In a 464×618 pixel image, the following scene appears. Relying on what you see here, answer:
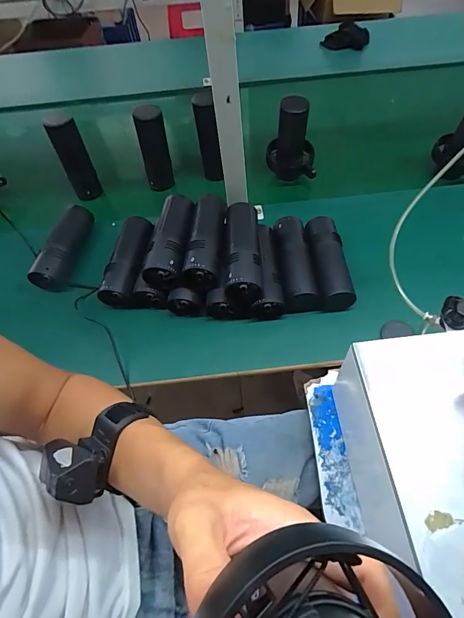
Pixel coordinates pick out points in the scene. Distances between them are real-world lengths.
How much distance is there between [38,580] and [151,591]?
0.122 metres

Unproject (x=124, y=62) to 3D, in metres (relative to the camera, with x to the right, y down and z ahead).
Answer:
(-0.373, -0.864, 1.224)

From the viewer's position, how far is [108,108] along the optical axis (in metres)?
1.064

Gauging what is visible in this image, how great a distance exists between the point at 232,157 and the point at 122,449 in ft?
1.532

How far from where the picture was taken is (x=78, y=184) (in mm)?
759

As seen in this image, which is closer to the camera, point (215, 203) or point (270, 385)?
point (215, 203)

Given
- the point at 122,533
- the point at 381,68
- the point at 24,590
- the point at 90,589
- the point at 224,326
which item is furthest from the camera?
the point at 381,68

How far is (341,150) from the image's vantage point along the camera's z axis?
0.866 m

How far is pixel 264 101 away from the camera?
1088mm

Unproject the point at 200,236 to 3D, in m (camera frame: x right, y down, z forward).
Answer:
(-0.048, -0.113, 0.551)

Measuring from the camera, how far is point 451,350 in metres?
0.381

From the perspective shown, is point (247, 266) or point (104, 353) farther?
point (104, 353)

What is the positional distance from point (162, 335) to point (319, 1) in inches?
99.21

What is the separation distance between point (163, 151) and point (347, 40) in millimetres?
803

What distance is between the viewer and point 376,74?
3.303 ft

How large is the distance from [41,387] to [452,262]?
0.641 m

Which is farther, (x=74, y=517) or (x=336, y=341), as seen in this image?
(x=336, y=341)

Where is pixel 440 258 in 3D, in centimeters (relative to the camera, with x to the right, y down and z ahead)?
(36.9, -9.0, 61.8)

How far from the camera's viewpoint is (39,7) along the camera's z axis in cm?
154.9

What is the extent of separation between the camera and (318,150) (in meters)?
0.888

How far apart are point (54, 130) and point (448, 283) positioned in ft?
2.460

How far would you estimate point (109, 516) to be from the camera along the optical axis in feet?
1.188

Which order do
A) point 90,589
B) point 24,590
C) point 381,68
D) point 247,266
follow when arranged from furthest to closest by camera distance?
point 381,68 > point 247,266 > point 90,589 > point 24,590
